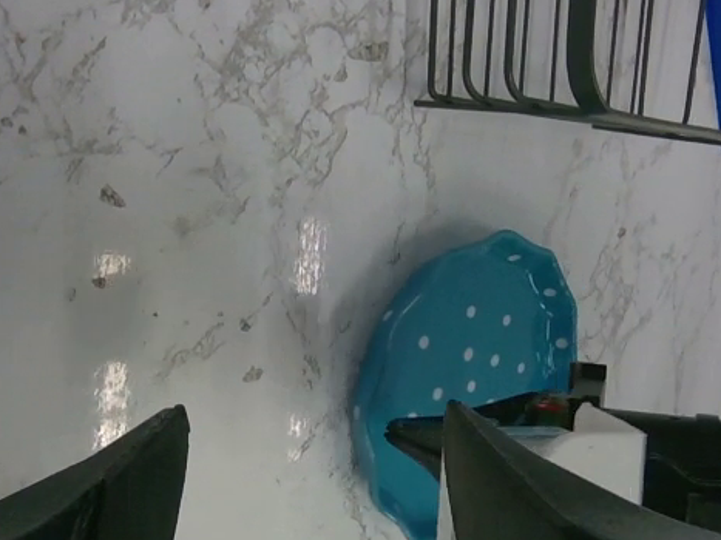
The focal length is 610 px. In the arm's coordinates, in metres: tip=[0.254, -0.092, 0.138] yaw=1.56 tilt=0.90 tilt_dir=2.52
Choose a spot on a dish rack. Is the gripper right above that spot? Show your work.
Dish rack: at (490, 50)
Spot straight below the gripper: (133, 340)
Offset right in the picture ≈ 0.213 m
Offset up in the picture ≈ 0.146 m
Picture right, in the arm's axes = (cos(yaw), sin(yaw)) = (cos(1.56), sin(1.56)) = (0.011, 1.000)
Picture up, in the arm's axes = (-sin(yaw), cos(yaw)) = (-1.000, 0.011)
Move = offset right * picture right + offset up * picture up = 0.213 * (0.011, 1.000) + 0.146 * (-1.000, 0.011) = (-0.144, 0.215) m
Goal = tip + move = (0.254, -0.092) + (-0.144, 0.215) = (0.110, 0.123) m
Length of the move = sqrt((-0.144)^2 + 0.215^2) = 0.259 m
Lined up (within 0.02 m)? 0.259 >= 0.02, so no
